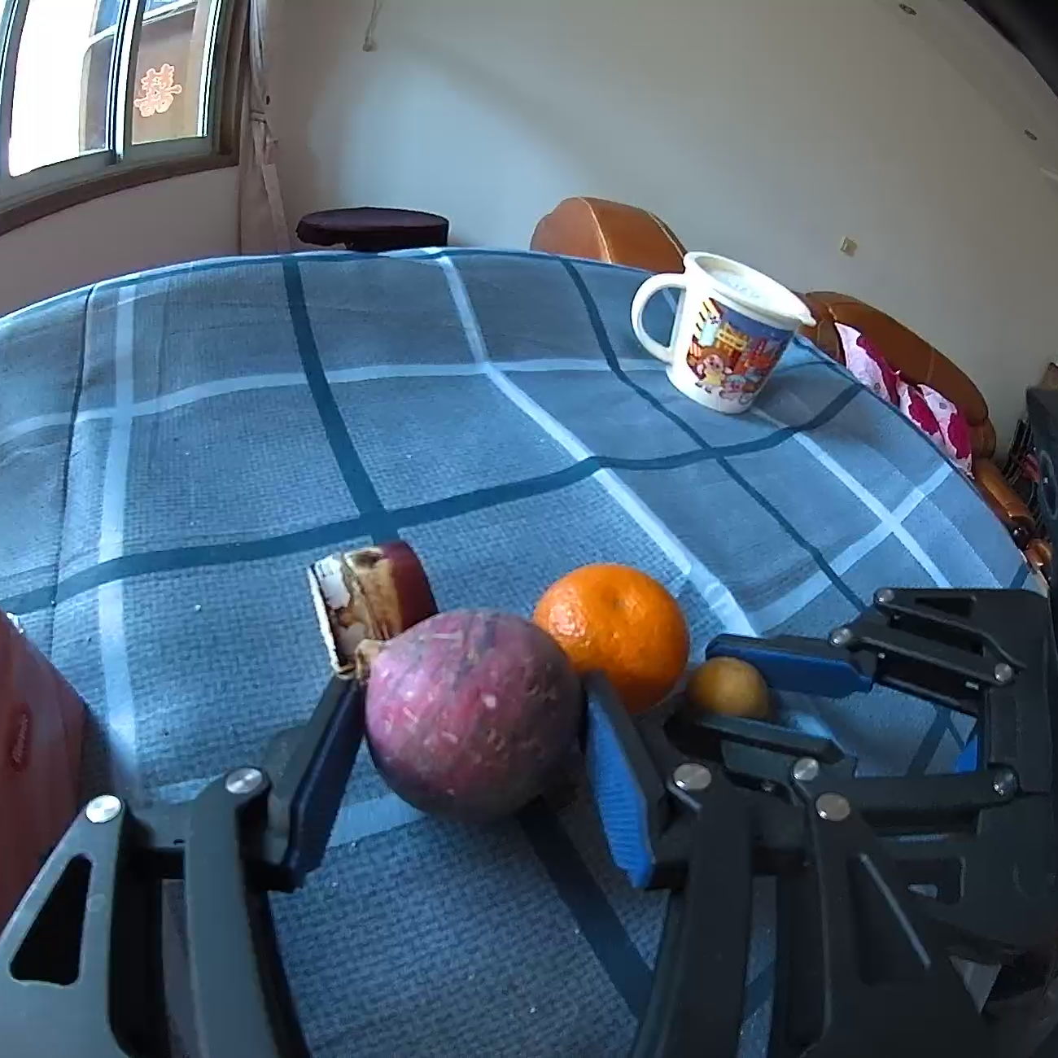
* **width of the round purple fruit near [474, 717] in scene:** 4.6cm
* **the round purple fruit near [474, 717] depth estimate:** 9.0cm
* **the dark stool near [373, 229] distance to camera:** 150.7cm
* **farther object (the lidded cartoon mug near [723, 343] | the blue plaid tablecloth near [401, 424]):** The lidded cartoon mug
